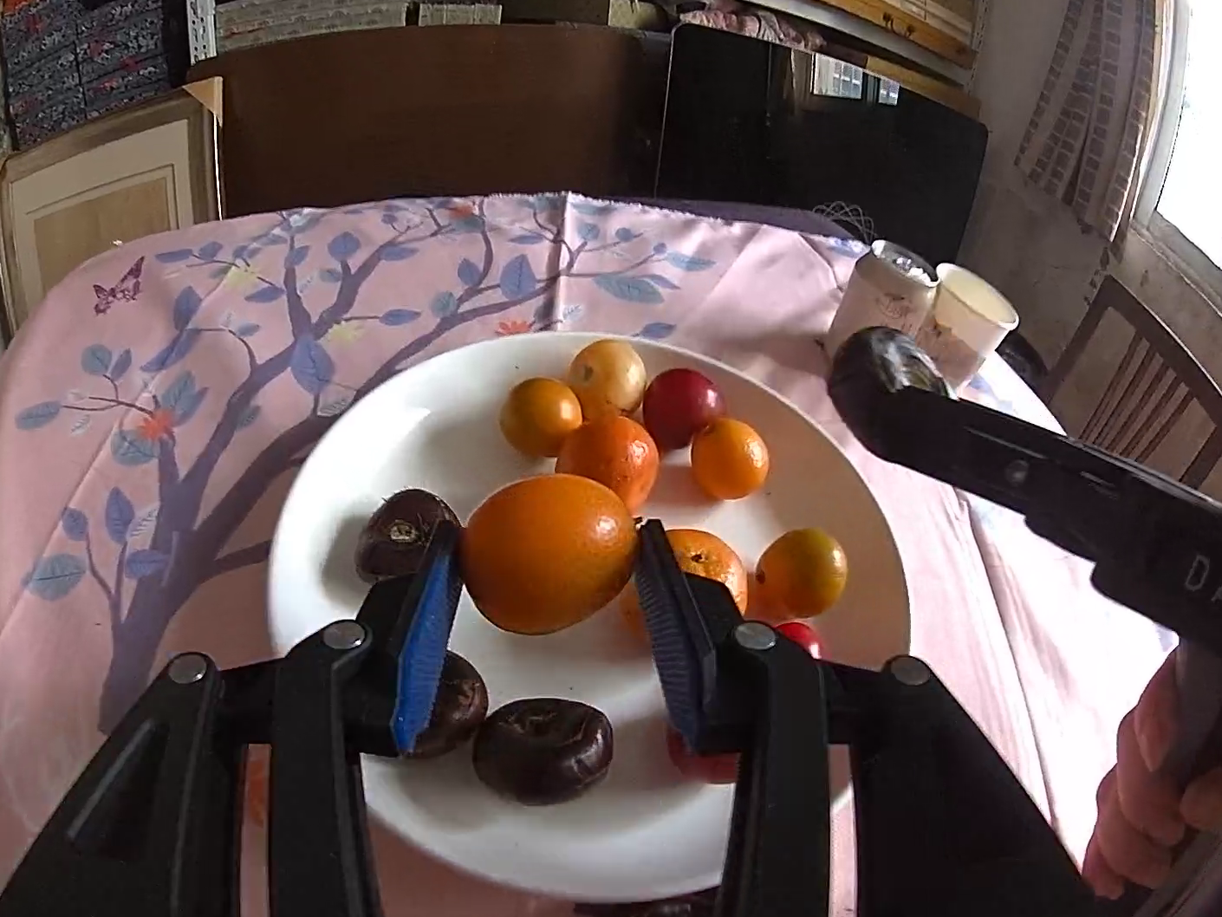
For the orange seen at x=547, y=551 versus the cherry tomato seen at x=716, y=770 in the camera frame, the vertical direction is up.
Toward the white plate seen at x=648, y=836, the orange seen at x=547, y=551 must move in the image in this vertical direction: down.
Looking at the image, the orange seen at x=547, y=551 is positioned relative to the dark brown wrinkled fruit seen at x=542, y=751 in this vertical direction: up.
